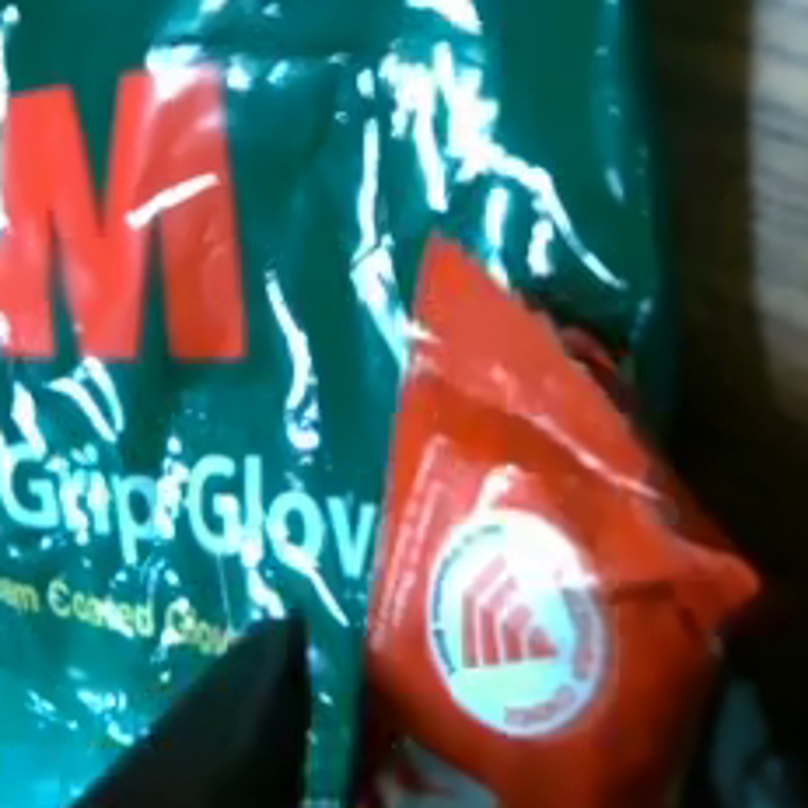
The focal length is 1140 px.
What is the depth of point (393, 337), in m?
0.10
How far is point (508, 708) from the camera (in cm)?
7.7
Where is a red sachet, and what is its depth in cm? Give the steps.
Location: (526, 557)
Edges: (379, 559), (746, 608)
Apparent size = sqrt((746 - 379)^2 + (608 - 559)^2) = 370 px
True size: about 2.7 cm
Depth = focal length * true size / apparent size = 1140 * 2.7 / 370 = 8.3 cm
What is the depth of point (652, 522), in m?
0.07
